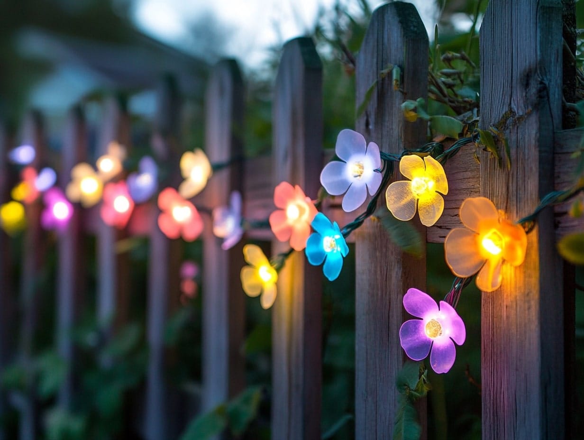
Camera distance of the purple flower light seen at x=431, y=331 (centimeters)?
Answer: 46.9 centimeters.
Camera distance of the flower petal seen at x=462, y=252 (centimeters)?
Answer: 44.4 centimeters.
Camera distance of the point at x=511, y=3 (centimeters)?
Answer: 45.8 centimeters.
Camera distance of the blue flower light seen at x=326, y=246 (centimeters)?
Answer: 51.9 centimeters.
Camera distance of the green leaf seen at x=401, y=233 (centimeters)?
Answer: 49.6 centimeters.
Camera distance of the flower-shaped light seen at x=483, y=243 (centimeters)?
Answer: 44.3 centimeters.
